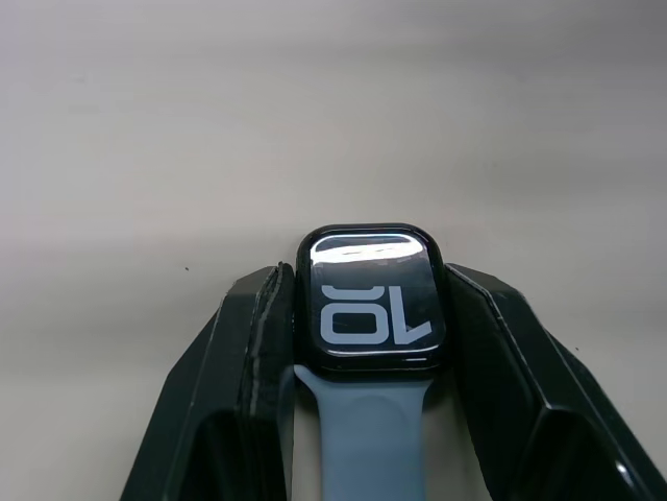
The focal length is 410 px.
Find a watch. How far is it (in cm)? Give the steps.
Pixel: (369, 318)
Edges: (297, 362), (444, 362)
Apparent size = 444 - 297 = 147 px
Physical size ~ 3.0 cm
Distance = focal length * physical size / apparent size = 410 * 3.0 / 147 = 8.4 cm
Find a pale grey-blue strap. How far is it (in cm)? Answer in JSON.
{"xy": [369, 420], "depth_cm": 8.1}
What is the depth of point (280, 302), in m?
0.08
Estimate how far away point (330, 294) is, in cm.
9.2
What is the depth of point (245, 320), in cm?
6.9
